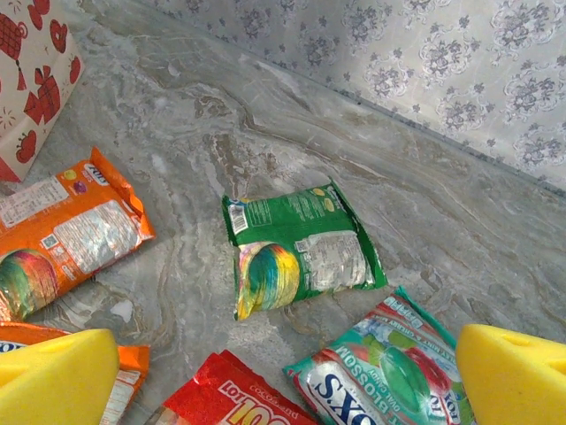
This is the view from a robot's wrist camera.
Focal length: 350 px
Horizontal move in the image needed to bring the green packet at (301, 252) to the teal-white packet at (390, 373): right.
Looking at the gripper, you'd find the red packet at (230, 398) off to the left in this shot.
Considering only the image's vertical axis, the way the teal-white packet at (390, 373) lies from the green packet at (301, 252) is down.
